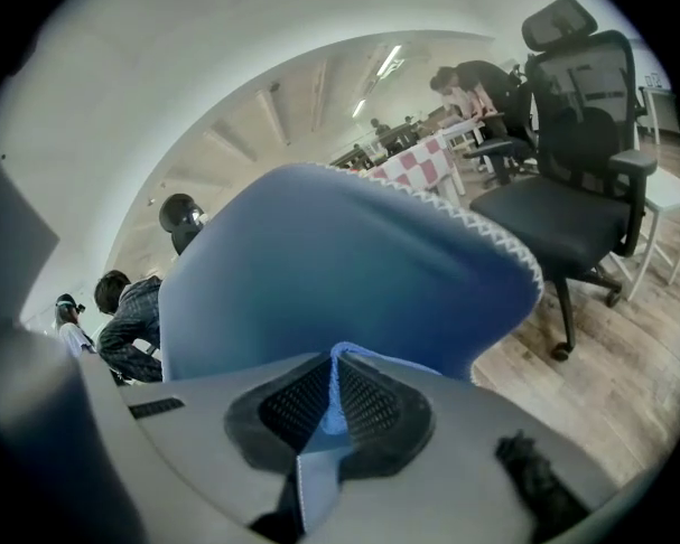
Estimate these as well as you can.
Query: Need depth of the surface at (481,206) from the camera. Use inches. Just the number.
Result: 19.4
Query: If I'm looking through this camera, how far away is the surface at (402,315)? Use inches. Just the number.
Result: 4.9
Query: Checking: how far is the surface at (468,186) from my camera right now? Use inches. Just the number.
Result: 65.9
Query: Which one is more in the foreground, the surface at (429,149) or the surface at (262,212)?
Result: surface at (262,212)
